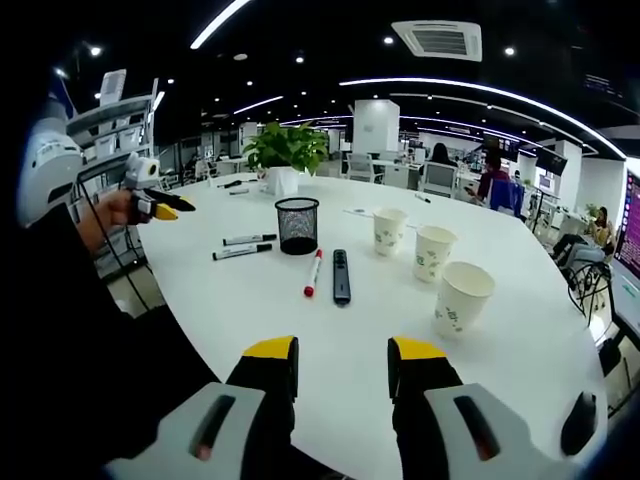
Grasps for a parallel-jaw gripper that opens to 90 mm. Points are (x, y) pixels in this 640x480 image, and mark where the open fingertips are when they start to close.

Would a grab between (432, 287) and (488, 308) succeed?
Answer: Yes

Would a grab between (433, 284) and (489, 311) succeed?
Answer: Yes

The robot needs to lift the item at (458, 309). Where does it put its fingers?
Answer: [[430, 286], [490, 312]]

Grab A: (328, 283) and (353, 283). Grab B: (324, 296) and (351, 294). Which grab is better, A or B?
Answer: A

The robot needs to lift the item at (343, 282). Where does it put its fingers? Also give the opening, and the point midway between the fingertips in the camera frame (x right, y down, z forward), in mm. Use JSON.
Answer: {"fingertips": [[327, 274], [353, 275]], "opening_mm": 45, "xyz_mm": [10, 52, 355]}

